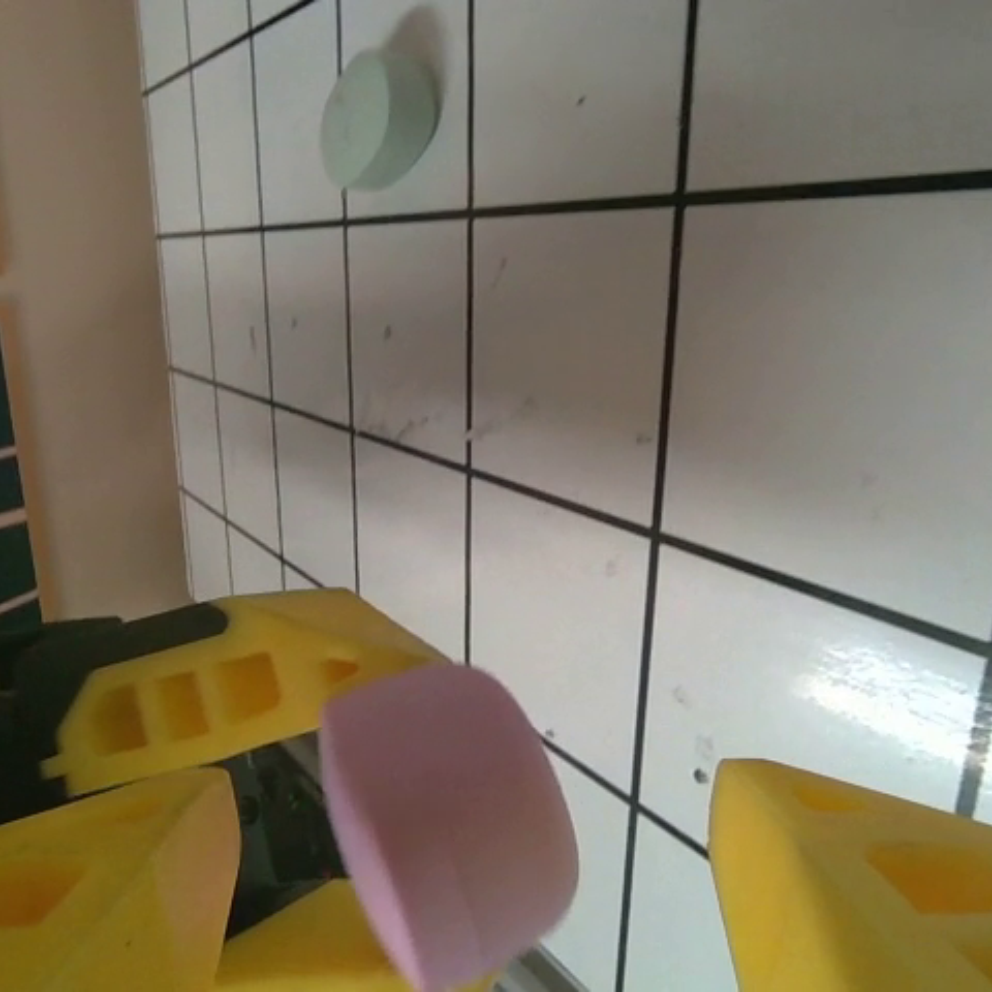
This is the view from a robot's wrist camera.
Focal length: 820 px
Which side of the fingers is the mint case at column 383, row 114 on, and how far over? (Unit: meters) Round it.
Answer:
0.03 m left
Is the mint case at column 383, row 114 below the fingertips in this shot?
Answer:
no
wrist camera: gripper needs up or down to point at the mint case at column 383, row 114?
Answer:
up
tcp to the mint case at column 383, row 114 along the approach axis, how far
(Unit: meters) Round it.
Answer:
about 0.27 m
